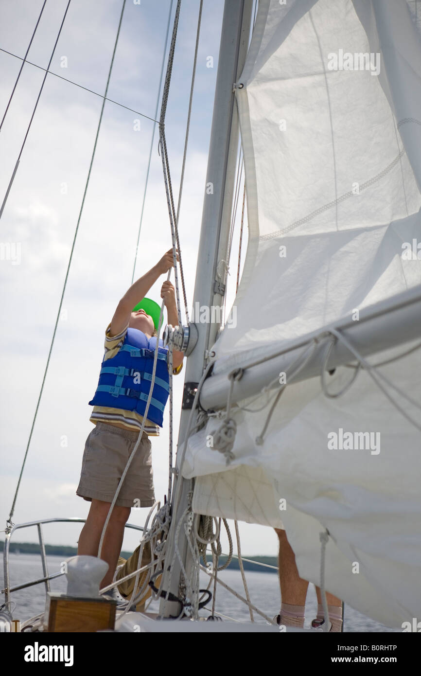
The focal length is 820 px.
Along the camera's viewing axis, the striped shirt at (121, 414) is 334 cm out.
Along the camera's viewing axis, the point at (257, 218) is 261 cm out.
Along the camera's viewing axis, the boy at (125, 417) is 334 cm out.
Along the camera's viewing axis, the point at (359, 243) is 228 cm out.
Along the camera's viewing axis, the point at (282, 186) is 258 cm out.
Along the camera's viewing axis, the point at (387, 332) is 180 cm out.
